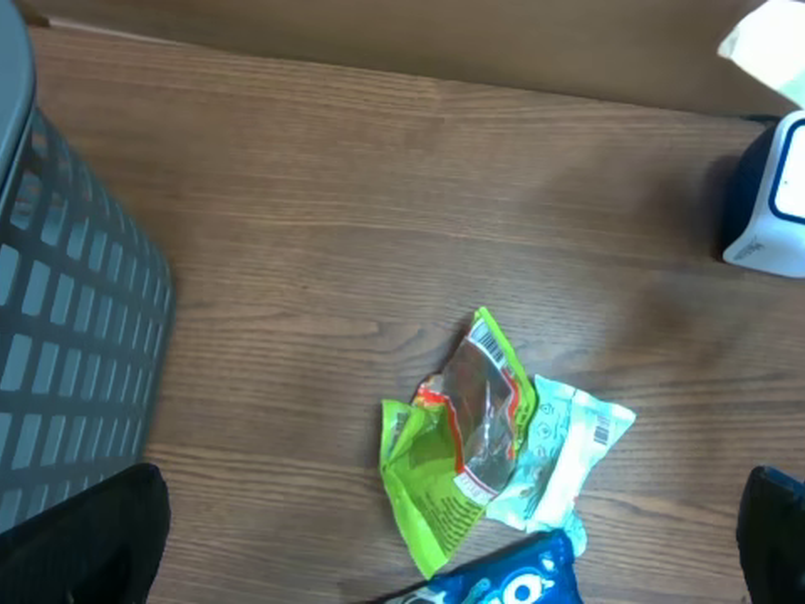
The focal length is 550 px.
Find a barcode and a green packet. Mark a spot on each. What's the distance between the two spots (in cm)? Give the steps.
Barcode: at (602, 418), depth ≈ 44.0 cm
Green packet: at (453, 435), depth ≈ 40.8 cm
Offset across the image ≈ 12.1 cm
Depth offset = 44.0 − 40.8 = 3.2 cm
Total distance = √(offset across the image² + depth offset²) = √(12.1² + 3.2²) = 12.5 cm
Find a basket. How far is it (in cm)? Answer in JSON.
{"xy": [39, 284], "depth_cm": 26.9}
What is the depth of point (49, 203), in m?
0.27
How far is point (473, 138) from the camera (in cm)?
53.4
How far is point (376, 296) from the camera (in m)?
0.49
